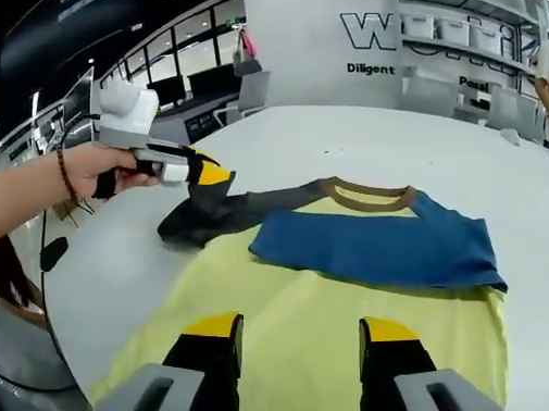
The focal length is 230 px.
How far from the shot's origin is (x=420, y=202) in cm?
27.8

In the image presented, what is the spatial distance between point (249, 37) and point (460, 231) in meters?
2.90

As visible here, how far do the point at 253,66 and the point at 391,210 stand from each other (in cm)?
255.7

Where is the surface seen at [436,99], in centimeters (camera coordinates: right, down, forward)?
(124.4, -86.0, 133.1)

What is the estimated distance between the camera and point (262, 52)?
2.34m

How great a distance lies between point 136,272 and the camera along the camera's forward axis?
0.26 m

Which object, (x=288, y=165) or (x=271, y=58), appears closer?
(x=288, y=165)

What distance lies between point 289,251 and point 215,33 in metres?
4.13

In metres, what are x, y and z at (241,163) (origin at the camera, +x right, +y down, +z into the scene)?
(-0.073, -0.093, 0.504)

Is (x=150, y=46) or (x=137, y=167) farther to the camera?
(x=150, y=46)

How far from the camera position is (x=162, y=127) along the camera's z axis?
6.880 feet

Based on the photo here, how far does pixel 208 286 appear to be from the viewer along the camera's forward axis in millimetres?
229

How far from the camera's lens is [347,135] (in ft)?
1.89

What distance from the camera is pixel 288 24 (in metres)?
2.05

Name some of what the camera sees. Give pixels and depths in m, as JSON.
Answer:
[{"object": "white table", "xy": [292, 148], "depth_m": 0.534}]

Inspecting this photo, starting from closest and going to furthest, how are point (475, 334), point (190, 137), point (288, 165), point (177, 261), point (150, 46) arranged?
1. point (475, 334)
2. point (177, 261)
3. point (288, 165)
4. point (190, 137)
5. point (150, 46)

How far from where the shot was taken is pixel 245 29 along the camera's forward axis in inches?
80.78

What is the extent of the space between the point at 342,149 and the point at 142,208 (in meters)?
0.45
